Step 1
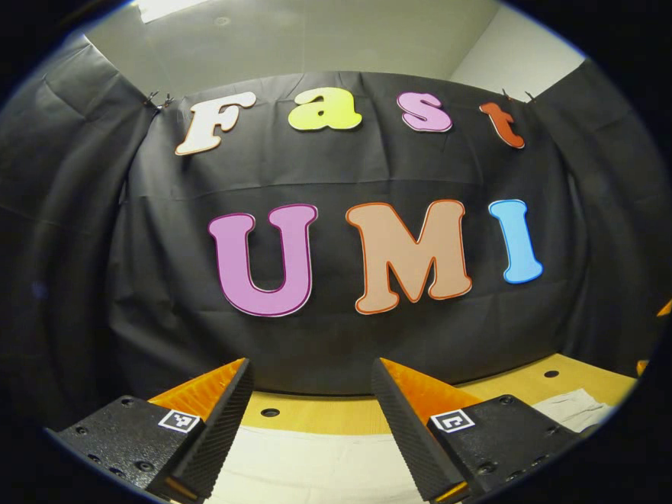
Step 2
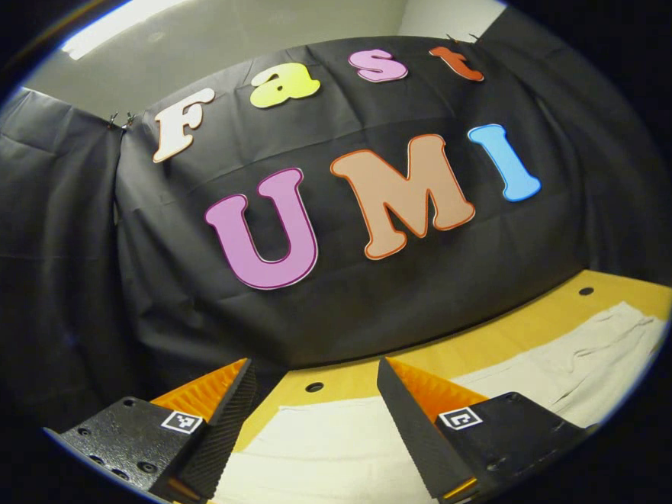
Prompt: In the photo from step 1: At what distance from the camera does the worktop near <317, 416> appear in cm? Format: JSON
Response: {"estimate_cm": 49.2}

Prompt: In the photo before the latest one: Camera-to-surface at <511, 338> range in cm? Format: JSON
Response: {"estimate_cm": 54.1}

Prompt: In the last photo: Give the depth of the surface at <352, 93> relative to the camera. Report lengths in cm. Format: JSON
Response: {"estimate_cm": 55.9}

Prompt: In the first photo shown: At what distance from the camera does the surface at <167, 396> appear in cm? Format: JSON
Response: {"estimate_cm": 7.7}

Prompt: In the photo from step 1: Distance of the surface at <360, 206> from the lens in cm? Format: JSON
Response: {"estimate_cm": 56.9}

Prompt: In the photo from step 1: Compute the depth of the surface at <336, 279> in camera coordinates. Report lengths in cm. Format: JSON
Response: {"estimate_cm": 55.2}

